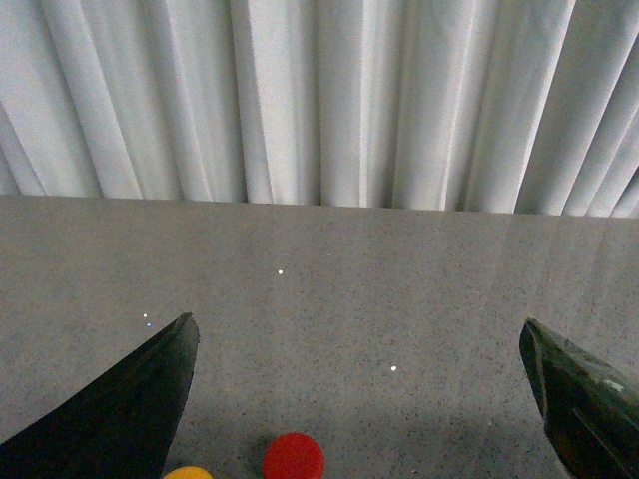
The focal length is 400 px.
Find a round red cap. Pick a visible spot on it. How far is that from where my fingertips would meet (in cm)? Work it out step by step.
Where the fingertips would meet: at (354, 329), depth ≈ 10.2 cm
Round red cap: at (292, 458), depth ≈ 24.1 cm
Ahead = object depth - fingertip depth = 24.1 - 10.2 = 13.9 cm
Right of the fingertips ≈ -2.5 cm
Down from the fingertips ≈ 10.8 cm
Total distance = √(ahead² + right² + down²) = √(13.9² + (-2.5)² + 10.8²) = 17.8 cm
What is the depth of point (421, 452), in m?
0.312
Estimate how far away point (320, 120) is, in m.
0.632
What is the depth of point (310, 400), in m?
0.356
